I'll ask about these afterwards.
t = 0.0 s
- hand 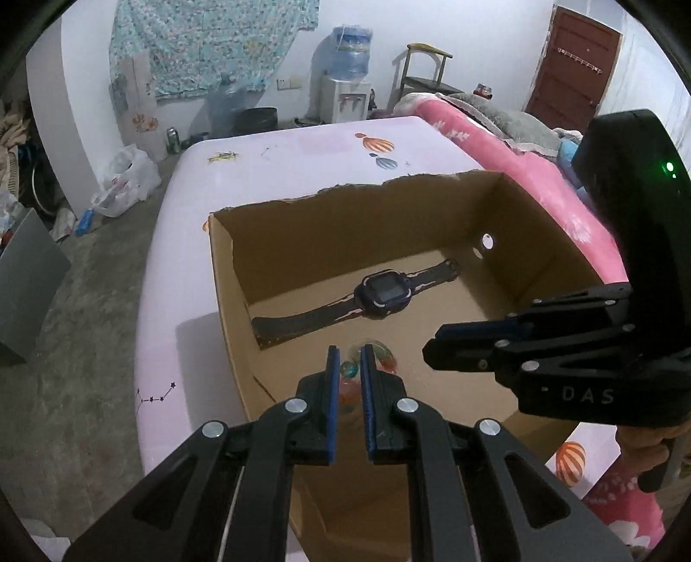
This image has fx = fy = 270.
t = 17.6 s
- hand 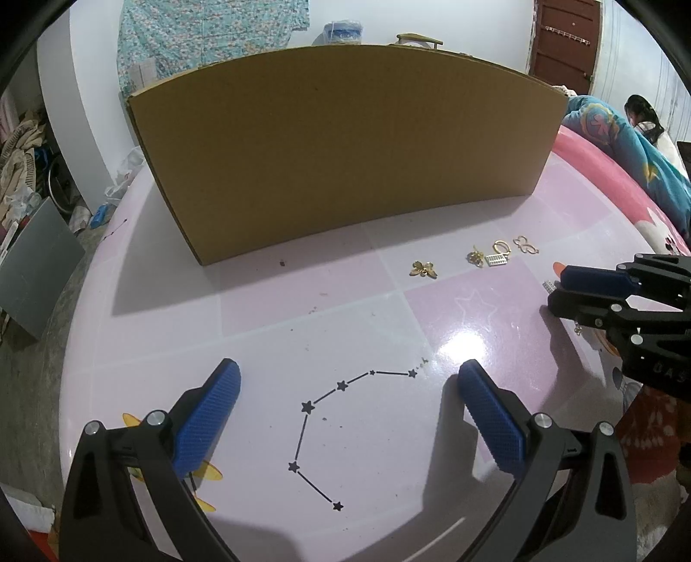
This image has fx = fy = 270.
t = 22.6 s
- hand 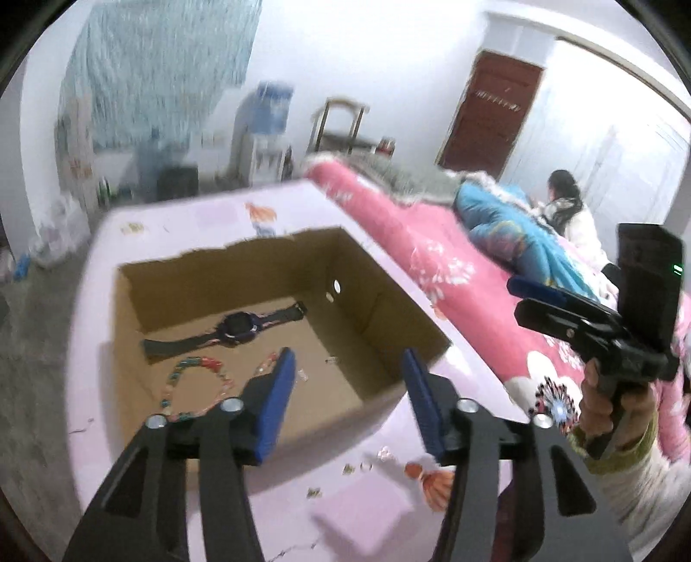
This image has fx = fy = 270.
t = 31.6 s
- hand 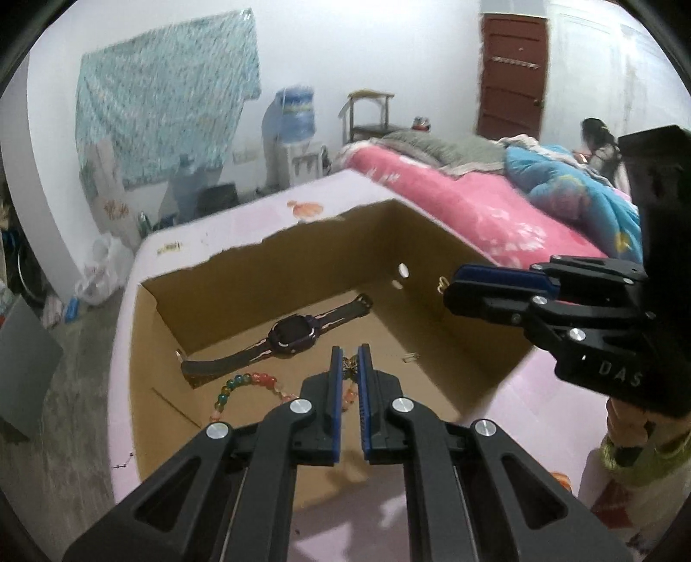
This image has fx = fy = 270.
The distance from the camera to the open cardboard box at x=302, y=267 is 28.6 cm.
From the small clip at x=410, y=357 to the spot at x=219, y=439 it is 23.4 cm.
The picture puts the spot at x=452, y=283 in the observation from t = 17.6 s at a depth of 14.2 cm.
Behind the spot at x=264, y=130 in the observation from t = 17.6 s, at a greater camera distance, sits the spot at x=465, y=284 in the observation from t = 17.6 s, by 4.3 cm.
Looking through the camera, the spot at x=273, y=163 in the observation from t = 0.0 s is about 40.4 cm away.
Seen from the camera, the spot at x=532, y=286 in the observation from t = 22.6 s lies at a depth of 19.6 cm.
